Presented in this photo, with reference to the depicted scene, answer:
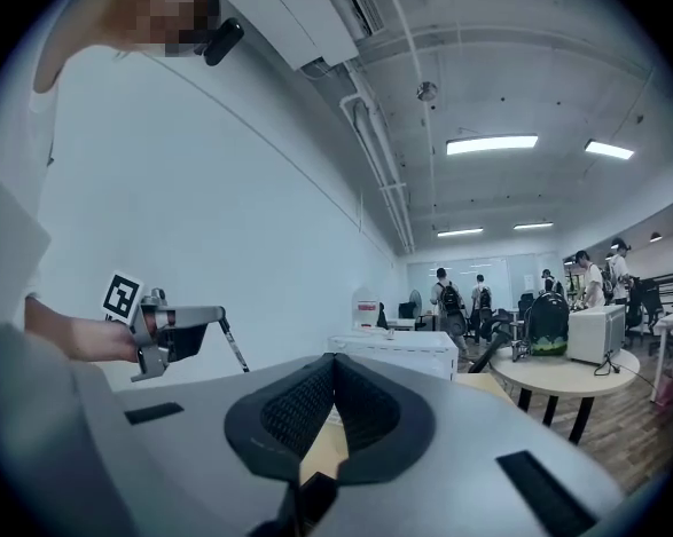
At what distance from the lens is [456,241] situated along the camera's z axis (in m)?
4.658

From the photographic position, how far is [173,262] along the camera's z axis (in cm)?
51.2

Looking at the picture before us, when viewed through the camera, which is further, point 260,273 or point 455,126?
point 455,126

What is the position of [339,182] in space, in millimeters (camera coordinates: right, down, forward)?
(43, -1024, 1938)

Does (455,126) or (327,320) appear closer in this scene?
(327,320)

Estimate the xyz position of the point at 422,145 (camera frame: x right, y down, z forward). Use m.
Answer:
(1.539, -2.191, 2.537)

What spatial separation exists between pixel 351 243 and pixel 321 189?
79.3 centimetres

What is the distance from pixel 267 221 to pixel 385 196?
7.155 ft

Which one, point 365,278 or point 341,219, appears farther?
point 365,278

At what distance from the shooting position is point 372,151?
5.626 feet

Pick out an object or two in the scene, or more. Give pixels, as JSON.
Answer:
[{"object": "pen", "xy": [236, 350]}]

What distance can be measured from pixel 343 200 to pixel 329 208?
15.99 inches

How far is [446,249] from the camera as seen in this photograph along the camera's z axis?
478.4 cm

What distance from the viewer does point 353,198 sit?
7.565 ft

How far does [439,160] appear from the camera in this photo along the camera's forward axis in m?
2.822

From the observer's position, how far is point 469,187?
3.455 metres

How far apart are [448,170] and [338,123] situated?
2.648m

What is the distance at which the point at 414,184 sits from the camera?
3698mm
